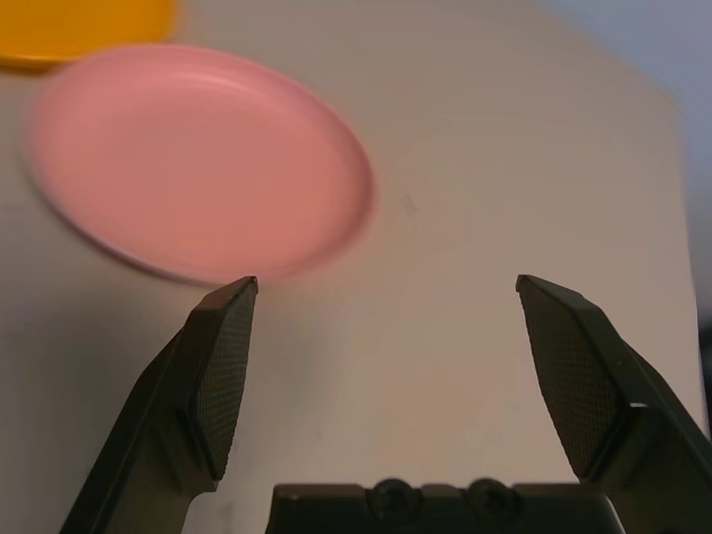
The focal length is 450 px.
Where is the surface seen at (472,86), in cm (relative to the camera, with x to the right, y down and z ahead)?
(12.0, -18.6, 45.8)

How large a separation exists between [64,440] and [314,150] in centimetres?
22.3

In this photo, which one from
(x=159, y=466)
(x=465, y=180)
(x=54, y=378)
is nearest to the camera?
(x=159, y=466)

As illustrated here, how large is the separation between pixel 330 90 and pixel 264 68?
65mm

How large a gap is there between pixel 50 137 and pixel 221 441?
0.728 feet

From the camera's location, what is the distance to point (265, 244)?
0.26 m

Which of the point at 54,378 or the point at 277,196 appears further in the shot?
the point at 277,196

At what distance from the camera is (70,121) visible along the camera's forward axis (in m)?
0.24

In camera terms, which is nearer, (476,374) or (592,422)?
(592,422)

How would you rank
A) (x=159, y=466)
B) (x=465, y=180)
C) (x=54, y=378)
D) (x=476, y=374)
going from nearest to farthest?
1. (x=159, y=466)
2. (x=54, y=378)
3. (x=476, y=374)
4. (x=465, y=180)

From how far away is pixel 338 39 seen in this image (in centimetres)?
42.1

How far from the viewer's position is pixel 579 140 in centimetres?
47.4

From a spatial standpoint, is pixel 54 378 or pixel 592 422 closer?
pixel 592 422

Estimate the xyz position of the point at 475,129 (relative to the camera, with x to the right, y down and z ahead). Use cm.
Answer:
(11.1, -12.8, 41.4)

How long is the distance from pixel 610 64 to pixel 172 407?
0.76 meters

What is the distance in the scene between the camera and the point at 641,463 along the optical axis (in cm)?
7.9

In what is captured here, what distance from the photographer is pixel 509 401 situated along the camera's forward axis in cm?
26.1

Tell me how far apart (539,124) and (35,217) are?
0.44 meters

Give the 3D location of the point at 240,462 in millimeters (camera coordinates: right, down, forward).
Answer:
(-50, 84, 192)

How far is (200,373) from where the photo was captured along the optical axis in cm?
8.4

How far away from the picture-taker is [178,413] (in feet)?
0.25

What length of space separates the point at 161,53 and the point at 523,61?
428 mm

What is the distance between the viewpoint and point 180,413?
77mm
